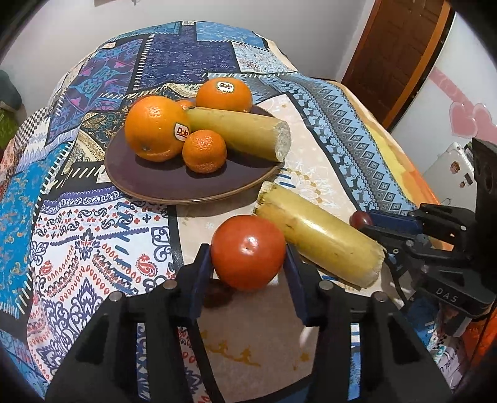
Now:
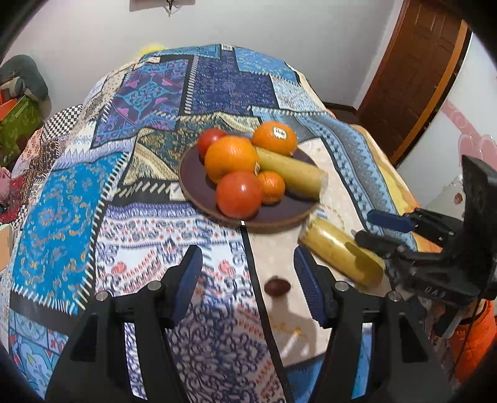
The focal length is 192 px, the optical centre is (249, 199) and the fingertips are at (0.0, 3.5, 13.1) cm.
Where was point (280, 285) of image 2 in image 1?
[224, 290]
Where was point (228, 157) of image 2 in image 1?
[145, 120]
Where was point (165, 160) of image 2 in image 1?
[100, 141]
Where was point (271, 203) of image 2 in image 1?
[209, 171]
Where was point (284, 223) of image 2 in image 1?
[223, 197]
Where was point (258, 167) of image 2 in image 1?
[180, 126]
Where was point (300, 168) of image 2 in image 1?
[245, 119]
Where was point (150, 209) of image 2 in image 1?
[76, 197]
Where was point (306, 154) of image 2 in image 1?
[266, 111]
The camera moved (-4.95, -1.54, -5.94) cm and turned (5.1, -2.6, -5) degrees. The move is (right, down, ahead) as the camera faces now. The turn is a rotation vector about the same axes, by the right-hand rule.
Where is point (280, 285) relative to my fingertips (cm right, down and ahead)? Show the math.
In image 1: (224, 290)
Lens distortion: too large to triangulate
Depth by eye: about 16.5 cm
Right of the camera: about 2.9 cm
Down from the camera: about 8.1 cm
Offset = (right, down, depth) - fingertips = (2.9, 8.1, 16.5) - (0.0, 3.5, 13.1) = (2.9, 4.6, 3.4) cm
Would closing now pinch that exact spot? no
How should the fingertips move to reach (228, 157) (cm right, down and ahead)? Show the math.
In image 1: (145, 120)
Lens distortion: too large to triangulate
Depth by eye: about 19.2 cm
Right of the camera: about -2.1 cm
Down from the camera: about -4.4 cm
Offset = (right, down, depth) - fingertips = (-2.1, -4.4, 19.2) - (0.0, 3.5, 13.1) = (-2.1, -7.9, 6.1) cm
Would closing now pinch that exact spot? no
